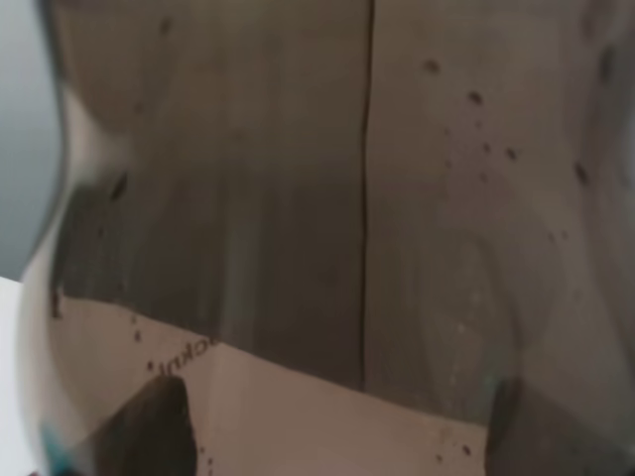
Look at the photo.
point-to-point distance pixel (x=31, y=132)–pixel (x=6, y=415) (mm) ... 212
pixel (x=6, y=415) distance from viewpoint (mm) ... 286
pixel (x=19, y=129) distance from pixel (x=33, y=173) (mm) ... 34
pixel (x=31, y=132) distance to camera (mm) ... 419
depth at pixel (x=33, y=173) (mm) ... 416
